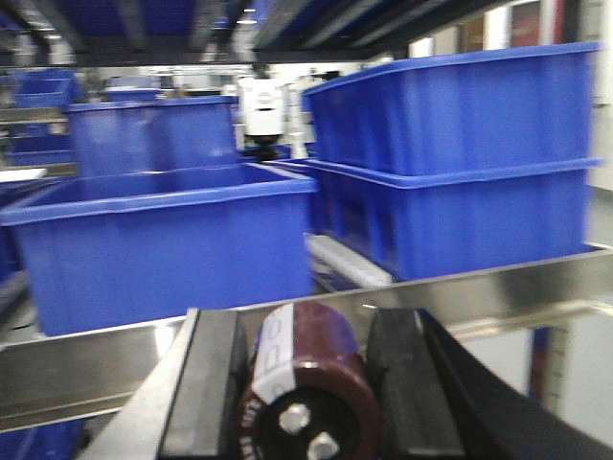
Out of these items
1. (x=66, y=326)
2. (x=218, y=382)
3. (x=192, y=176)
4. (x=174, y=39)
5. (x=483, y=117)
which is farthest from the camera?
(x=174, y=39)

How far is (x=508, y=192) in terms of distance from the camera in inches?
27.84

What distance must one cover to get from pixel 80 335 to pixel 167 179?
57.2cm

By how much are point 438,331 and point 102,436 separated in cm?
6.8

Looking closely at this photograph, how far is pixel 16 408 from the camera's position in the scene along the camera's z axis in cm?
54.2

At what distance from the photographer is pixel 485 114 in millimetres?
684

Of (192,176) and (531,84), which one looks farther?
(192,176)

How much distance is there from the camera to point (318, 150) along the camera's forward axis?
108.5 cm

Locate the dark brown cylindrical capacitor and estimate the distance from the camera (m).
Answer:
[304, 412], 0.091 m

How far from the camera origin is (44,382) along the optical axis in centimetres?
55.1

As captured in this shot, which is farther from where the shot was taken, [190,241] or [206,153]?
[206,153]

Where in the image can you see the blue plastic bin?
[164,239]

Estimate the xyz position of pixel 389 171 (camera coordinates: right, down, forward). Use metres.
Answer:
(0.133, -0.067, 0.747)

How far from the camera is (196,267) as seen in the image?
0.603m

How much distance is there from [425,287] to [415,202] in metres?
0.122

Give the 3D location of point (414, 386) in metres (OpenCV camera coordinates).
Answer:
(0.020, 0.032, 0.086)

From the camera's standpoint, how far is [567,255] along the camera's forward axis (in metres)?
0.737

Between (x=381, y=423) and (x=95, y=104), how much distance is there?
44.48 inches

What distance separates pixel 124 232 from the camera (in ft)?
1.873
